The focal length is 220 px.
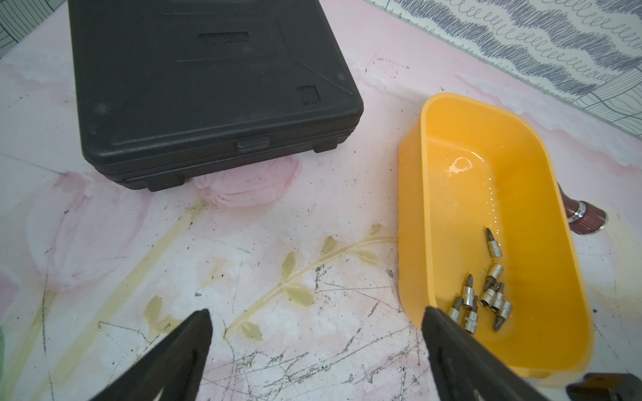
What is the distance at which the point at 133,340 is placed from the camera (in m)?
0.17

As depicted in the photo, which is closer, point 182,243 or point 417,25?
point 182,243

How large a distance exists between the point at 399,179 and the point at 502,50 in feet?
1.18

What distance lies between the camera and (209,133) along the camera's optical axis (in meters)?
0.17

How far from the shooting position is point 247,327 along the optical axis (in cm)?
19.4

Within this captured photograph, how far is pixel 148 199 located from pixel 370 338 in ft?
0.79

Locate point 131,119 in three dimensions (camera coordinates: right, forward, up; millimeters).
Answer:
(-134, 163, 51)

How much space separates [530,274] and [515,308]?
0.04 metres

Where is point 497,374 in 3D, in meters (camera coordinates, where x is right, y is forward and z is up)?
(0.050, 0.062, -0.046)

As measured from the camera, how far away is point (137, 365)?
6.6 centimetres

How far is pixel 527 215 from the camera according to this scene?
25.9 centimetres

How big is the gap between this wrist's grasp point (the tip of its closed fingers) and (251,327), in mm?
128

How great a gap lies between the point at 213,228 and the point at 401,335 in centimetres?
20.6

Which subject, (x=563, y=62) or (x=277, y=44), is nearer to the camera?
(x=277, y=44)

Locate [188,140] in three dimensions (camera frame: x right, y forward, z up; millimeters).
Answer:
(-97, 170, 39)

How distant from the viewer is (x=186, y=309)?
18.8cm

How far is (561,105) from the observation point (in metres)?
0.41

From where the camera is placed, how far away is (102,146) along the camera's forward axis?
15.4cm

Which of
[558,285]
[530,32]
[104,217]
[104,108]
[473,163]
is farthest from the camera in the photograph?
[530,32]

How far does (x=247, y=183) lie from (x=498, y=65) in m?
0.51

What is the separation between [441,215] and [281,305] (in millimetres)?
207

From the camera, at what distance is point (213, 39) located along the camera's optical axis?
20.1 centimetres

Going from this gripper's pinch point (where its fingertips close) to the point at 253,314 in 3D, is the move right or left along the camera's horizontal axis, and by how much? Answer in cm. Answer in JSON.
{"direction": "left", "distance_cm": 5.6}

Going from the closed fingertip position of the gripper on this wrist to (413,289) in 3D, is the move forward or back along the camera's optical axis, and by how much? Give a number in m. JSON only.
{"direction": "forward", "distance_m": 0.100}

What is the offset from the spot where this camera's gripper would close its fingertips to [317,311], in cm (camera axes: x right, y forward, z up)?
(0.1, 11.5, -5.2)

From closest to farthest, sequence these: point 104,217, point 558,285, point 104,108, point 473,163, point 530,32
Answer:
1. point 104,108
2. point 104,217
3. point 558,285
4. point 473,163
5. point 530,32

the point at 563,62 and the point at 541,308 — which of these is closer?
the point at 541,308
